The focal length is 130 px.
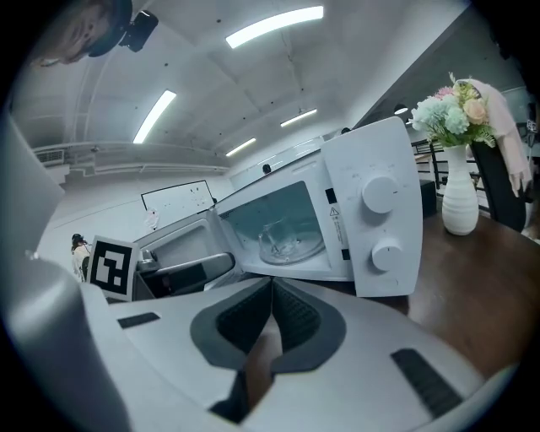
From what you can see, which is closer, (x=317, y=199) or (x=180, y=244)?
(x=317, y=199)

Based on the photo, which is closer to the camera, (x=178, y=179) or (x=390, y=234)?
(x=390, y=234)

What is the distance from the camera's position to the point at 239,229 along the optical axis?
1.387 ft

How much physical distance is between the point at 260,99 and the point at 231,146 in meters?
2.27

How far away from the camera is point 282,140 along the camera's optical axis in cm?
480.4

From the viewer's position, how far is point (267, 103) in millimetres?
3465

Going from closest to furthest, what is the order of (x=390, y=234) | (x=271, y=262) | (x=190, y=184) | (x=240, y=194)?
(x=390, y=234) < (x=240, y=194) < (x=271, y=262) < (x=190, y=184)

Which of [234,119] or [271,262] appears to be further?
[234,119]

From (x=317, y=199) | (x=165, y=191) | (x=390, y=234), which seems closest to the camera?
(x=390, y=234)

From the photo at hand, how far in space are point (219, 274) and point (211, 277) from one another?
0.034ft

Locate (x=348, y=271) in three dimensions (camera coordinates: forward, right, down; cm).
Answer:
(20.1, 13.9, 10.1)

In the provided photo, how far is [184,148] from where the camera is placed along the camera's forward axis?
11.069ft

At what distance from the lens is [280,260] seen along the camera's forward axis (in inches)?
12.65

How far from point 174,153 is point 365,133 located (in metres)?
4.58

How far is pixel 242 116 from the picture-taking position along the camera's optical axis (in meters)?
3.69

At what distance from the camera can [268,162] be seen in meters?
5.19

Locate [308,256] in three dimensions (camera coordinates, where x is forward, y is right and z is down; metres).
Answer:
(0.294, 0.087, 0.098)

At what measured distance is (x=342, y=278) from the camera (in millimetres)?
213

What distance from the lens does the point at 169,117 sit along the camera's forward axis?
2.22 meters

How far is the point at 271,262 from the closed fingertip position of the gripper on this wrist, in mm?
237

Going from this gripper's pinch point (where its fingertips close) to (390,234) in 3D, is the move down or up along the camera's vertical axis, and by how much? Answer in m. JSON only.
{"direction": "up", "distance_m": 0.031}

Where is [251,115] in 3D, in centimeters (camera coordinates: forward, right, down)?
(380.8, -76.2, -356.9)

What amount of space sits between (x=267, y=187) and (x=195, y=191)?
2.38 meters

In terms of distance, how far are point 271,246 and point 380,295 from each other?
0.894 ft

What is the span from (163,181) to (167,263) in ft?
13.26

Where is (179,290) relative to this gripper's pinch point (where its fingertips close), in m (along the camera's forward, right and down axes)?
(0.005, -0.097, 0.031)

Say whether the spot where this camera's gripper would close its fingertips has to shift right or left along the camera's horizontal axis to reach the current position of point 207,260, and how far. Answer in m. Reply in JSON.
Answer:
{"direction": "left", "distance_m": 0.067}
